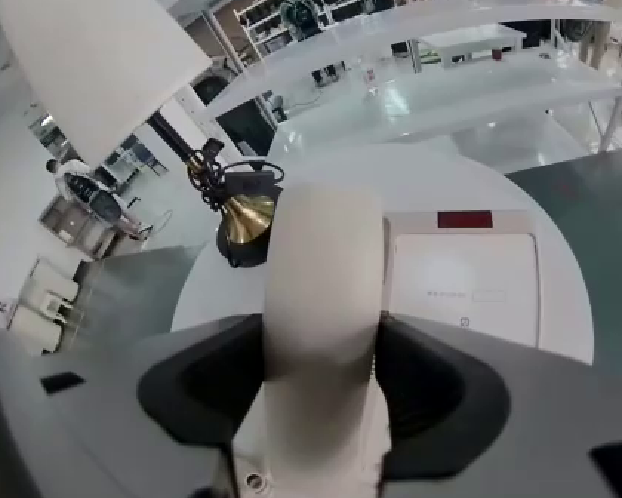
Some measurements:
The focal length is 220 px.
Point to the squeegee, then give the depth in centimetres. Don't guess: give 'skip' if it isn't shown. skip
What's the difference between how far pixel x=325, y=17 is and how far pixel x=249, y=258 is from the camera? 294.2 cm
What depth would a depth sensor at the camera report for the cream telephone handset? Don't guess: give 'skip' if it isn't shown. 9.4 cm
